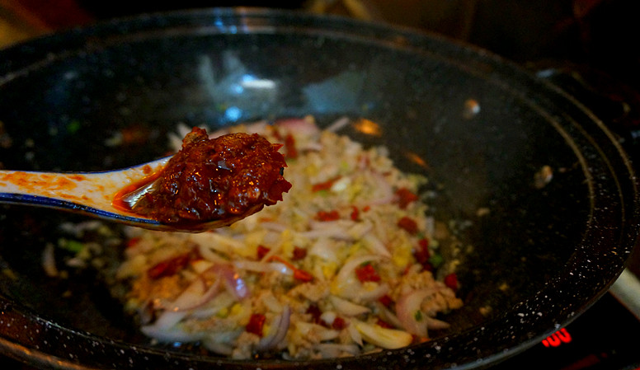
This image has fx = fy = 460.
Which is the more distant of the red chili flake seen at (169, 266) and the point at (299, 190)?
point at (299, 190)
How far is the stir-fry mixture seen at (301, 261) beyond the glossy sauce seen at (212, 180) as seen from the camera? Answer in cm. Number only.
6.2
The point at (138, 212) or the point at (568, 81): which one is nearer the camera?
point at (138, 212)
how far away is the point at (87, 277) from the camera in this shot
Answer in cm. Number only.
23.2
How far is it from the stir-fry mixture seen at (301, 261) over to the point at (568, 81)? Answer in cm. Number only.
18.1
